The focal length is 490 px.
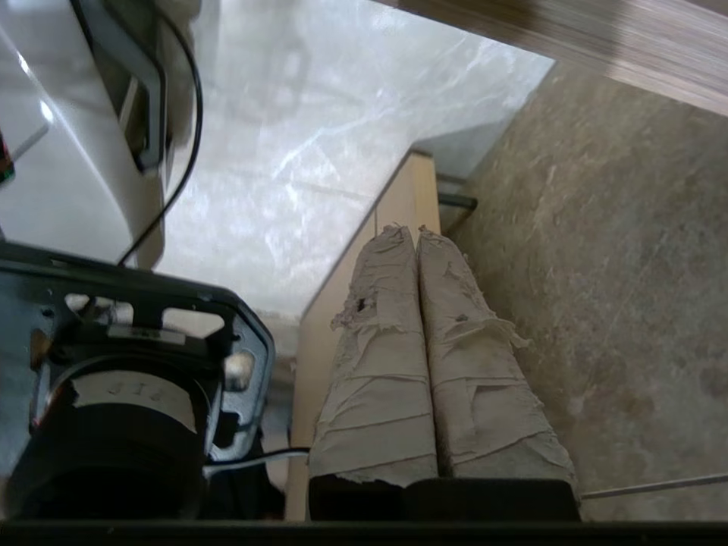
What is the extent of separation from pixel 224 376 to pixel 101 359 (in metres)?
0.077

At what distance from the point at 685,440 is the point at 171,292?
44.7cm

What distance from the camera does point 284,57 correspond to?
68.4cm

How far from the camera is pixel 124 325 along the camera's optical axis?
29.5 cm

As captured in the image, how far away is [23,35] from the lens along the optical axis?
0.368 metres

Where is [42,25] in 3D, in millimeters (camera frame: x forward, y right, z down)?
(367, -244, -188)

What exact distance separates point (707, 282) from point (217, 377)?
426 millimetres

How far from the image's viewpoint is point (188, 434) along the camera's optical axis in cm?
26.1

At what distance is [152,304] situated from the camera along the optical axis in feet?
0.965

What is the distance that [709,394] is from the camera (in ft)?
1.351

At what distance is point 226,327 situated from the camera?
1.023 feet

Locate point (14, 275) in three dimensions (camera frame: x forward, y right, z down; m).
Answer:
(0.273, -0.197, 0.001)

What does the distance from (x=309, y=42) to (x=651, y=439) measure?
0.627m

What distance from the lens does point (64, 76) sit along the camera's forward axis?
1.359 feet

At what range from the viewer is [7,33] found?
36.4 centimetres

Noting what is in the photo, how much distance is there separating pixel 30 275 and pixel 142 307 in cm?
6.1

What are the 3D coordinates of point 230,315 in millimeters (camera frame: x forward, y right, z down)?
(307, -84, 26)
